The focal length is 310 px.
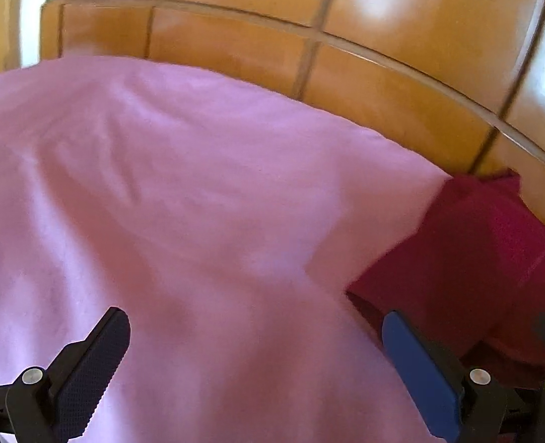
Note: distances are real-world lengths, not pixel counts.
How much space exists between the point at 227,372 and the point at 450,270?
0.186 m

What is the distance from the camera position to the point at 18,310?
6.06 inches

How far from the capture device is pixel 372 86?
521 millimetres

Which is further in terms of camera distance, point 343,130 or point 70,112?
point 343,130

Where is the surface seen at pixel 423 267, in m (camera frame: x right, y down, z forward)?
(0.118, 0.036, 0.221)

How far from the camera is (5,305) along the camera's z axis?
151mm

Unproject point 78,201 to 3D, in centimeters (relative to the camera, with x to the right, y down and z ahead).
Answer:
(-17.4, -1.8, 24.2)

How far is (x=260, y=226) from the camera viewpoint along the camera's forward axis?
0.284 metres

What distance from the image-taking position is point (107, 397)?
13.8cm

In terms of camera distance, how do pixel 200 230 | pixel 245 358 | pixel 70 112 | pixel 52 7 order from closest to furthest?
pixel 245 358 < pixel 200 230 < pixel 70 112 < pixel 52 7

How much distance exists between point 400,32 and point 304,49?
18.4 cm

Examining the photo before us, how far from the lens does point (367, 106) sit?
0.545m

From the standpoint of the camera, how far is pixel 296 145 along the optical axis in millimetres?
416

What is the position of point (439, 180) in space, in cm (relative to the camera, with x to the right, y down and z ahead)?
(27.4, -6.7, 45.7)

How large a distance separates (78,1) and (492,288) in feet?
3.429

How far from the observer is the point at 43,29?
0.642 meters

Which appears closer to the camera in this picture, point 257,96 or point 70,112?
point 70,112

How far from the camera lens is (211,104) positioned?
453 millimetres

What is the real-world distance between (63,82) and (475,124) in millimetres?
754

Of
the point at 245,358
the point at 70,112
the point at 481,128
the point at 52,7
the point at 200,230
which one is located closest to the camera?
the point at 245,358

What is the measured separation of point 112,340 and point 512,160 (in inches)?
27.16

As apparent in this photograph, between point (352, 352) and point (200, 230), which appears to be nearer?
point (352, 352)

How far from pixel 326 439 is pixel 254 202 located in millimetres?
220
